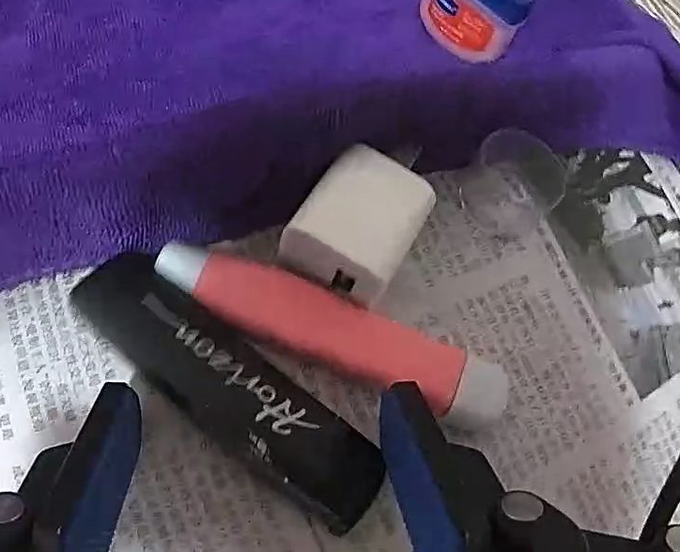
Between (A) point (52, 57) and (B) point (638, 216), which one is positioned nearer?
(A) point (52, 57)

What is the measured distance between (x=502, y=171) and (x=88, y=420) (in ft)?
0.45

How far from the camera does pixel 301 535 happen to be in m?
0.12

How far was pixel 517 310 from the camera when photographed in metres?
0.15

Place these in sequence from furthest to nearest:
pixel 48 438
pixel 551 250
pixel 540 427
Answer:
pixel 551 250
pixel 540 427
pixel 48 438

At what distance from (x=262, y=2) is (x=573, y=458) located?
17.1 cm

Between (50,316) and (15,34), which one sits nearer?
(50,316)

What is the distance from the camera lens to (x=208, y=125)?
0.11 m

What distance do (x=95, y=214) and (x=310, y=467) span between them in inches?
2.76

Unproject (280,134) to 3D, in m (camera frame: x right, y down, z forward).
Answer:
(-0.012, -0.030, 0.120)

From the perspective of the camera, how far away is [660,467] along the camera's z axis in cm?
14.1

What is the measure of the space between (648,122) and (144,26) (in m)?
0.17

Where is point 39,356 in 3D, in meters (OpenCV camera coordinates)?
(-0.071, 0.020, 0.123)

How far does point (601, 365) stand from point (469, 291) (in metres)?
0.05

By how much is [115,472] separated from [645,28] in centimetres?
20.3

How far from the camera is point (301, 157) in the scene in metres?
0.13

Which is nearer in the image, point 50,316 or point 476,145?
point 50,316

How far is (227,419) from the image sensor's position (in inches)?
4.57

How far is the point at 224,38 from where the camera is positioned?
0.556ft

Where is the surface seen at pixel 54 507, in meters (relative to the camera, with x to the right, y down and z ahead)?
(-0.042, 0.036, 0.074)

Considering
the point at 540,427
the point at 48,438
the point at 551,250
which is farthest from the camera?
the point at 551,250

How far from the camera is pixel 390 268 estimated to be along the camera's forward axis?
0.403ft

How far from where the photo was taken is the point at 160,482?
0.386 ft
